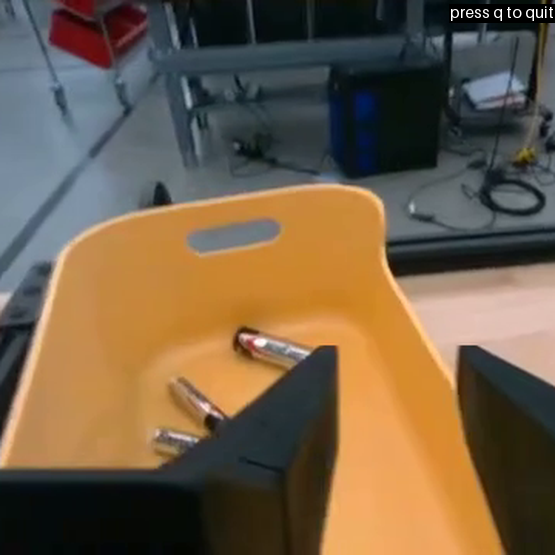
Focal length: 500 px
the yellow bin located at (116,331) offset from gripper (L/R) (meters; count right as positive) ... -0.118
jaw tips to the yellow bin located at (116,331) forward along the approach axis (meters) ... 0.110
